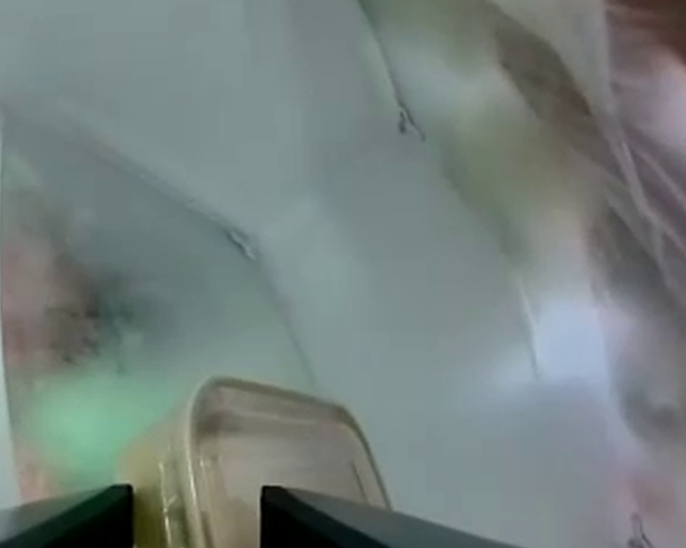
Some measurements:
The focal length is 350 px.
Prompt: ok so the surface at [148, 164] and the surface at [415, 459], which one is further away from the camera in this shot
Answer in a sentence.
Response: Of the two, the surface at [148, 164] and the surface at [415, 459], the farther is the surface at [415, 459].

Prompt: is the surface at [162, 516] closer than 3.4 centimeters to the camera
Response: nope

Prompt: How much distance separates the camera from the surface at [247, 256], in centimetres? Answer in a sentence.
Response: The estimated depth of the surface at [247, 256] from the camera is 36.5 centimeters.

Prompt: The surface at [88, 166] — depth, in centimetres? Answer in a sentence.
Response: Judging by eye, the surface at [88, 166] is 18.6 centimeters from the camera.

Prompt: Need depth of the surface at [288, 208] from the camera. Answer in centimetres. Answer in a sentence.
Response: Relative to the camera, the surface at [288, 208] sits at a depth of 35.6 centimeters.

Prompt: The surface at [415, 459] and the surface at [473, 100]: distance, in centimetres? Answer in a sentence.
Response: As the crow flies, the surface at [415, 459] to the surface at [473, 100] is 25.2 centimeters.

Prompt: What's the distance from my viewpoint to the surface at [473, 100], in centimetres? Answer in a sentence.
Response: The camera sees the surface at [473, 100] at a depth of 19.4 centimeters.

